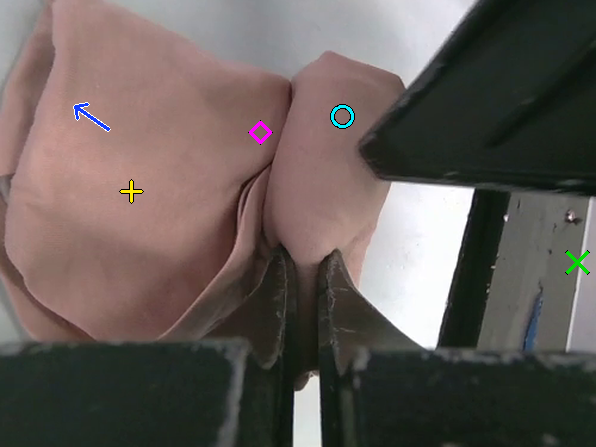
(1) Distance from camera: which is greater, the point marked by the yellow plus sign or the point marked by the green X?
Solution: the point marked by the green X
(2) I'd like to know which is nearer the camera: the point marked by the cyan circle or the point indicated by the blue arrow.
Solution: the point indicated by the blue arrow
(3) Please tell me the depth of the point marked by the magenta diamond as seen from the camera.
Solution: roughly 14.9 cm
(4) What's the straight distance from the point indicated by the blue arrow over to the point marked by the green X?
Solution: roughly 35.1 cm
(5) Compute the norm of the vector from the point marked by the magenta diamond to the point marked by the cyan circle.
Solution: roughly 2.7 cm
